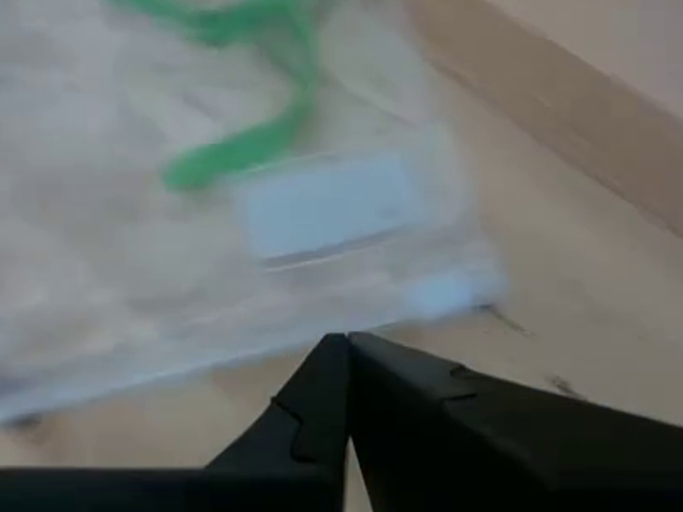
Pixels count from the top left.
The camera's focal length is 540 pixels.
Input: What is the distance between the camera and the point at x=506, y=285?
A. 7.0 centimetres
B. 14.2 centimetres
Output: B
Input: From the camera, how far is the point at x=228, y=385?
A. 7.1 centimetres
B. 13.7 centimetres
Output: B
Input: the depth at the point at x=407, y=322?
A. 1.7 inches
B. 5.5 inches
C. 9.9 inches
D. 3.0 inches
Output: B
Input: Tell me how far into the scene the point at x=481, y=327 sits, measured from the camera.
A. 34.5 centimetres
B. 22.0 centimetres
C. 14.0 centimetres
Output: C
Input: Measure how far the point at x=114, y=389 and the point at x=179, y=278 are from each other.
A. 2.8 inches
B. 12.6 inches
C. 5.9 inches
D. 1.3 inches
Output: D
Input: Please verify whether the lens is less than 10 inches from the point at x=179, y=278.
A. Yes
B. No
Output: A
